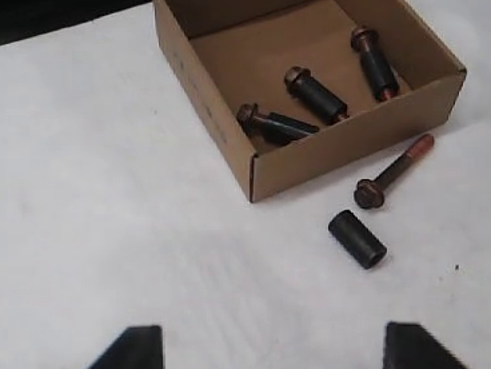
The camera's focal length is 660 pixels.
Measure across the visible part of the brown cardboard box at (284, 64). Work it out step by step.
Real size ≈ 15.6 cm
Edges: (194, 102), (413, 11)
Size in the image = √((413 − 194)² + (102 − 11)²) = 237 px
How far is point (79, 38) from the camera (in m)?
0.48
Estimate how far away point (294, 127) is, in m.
0.42
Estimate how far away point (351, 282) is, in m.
0.38
